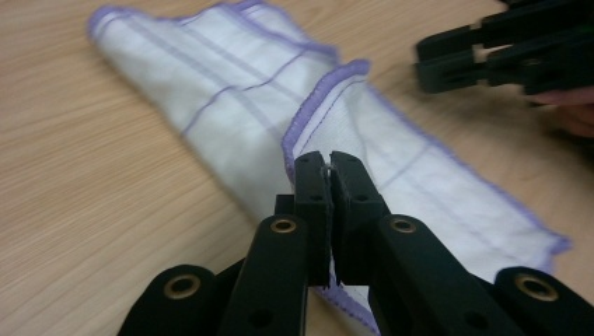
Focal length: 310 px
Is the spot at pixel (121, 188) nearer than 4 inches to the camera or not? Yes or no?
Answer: No.
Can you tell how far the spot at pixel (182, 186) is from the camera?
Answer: About 6.4 inches.
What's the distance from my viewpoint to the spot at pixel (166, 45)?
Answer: The spot at pixel (166, 45) sits about 7.8 inches away.
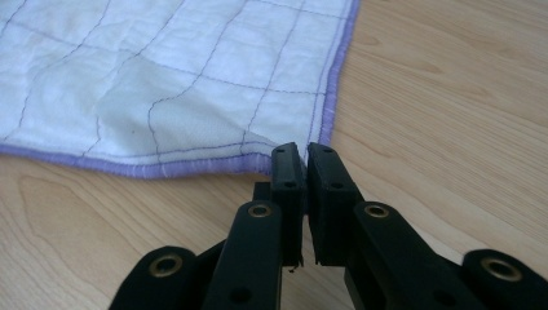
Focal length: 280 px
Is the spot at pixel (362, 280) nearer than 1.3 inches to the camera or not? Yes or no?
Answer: No.
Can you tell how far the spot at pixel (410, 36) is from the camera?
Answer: About 8.9 inches.
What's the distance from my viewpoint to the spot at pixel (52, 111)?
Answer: The spot at pixel (52, 111) sits about 6.3 inches away.
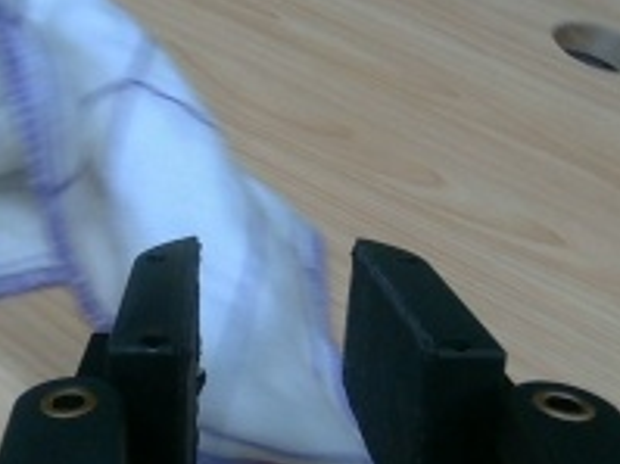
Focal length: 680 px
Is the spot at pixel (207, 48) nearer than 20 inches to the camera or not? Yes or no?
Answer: Yes.
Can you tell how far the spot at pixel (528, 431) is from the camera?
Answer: About 2.7 inches.
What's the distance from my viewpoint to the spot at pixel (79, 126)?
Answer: The spot at pixel (79, 126) sits about 6.9 inches away.
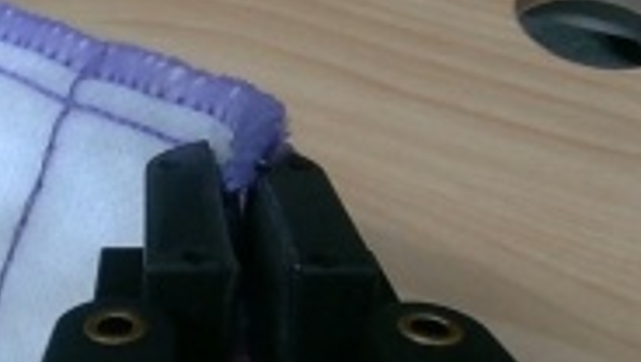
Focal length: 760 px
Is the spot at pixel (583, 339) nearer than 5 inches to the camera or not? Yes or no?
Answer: No.
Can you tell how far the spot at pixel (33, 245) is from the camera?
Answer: About 4.5 inches.
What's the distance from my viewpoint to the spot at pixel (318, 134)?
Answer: The spot at pixel (318, 134) sits about 8.9 inches away.
